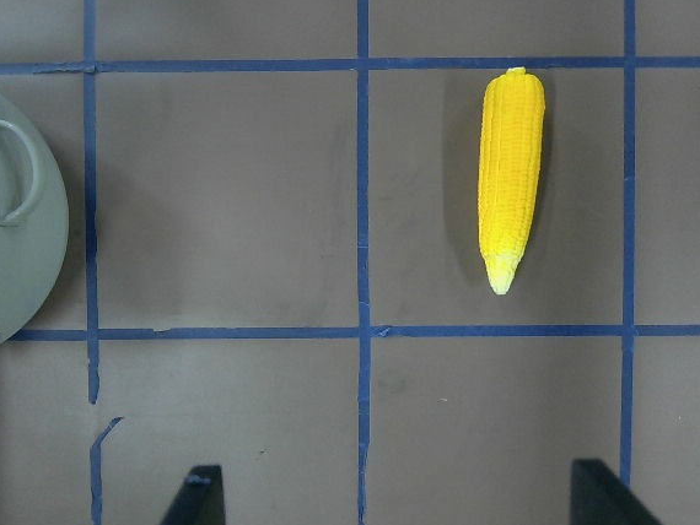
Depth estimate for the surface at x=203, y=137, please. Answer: It's about 50.8 centimetres away.
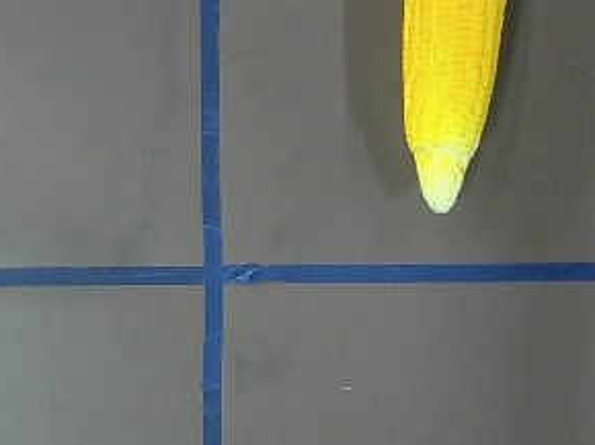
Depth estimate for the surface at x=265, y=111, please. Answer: It's about 50.9 centimetres away.
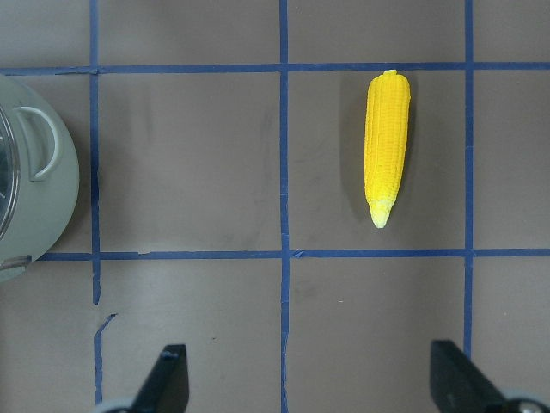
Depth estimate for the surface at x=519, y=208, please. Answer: It's about 51.5 centimetres away.
